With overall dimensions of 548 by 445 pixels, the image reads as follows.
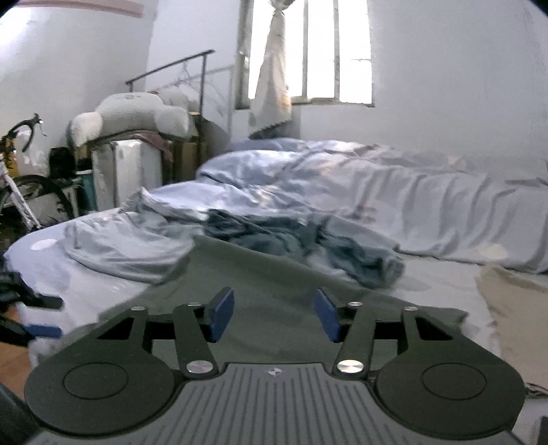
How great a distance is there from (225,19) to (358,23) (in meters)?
1.005

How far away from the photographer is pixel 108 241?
512 millimetres

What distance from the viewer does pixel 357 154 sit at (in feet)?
3.612

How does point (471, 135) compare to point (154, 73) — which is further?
point (154, 73)

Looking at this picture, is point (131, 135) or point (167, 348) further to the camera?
point (131, 135)

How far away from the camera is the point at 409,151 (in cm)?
102.7

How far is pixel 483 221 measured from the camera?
2.010ft

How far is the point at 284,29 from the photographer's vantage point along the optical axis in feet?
4.055

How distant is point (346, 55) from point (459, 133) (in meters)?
0.827

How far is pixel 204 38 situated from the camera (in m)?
1.564

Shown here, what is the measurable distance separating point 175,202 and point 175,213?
0.296 meters

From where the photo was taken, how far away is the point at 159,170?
1390mm

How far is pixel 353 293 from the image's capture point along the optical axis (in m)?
0.349

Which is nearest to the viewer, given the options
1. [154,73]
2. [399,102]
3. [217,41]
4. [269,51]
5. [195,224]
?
[195,224]

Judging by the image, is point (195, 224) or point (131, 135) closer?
point (195, 224)

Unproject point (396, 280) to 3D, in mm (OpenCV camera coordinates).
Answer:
(225, 89, 426)

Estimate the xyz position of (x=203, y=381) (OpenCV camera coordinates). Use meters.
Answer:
(-0.016, 0.033, 0.048)

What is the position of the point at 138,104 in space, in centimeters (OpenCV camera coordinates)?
(-78.1, -73.4, 120.2)

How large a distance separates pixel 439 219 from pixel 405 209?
122 mm

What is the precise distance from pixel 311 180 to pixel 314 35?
1144 millimetres

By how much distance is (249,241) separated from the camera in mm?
448

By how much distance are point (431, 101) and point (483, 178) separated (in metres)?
0.598

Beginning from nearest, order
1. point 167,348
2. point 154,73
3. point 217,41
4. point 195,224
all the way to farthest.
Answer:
point 167,348
point 195,224
point 217,41
point 154,73
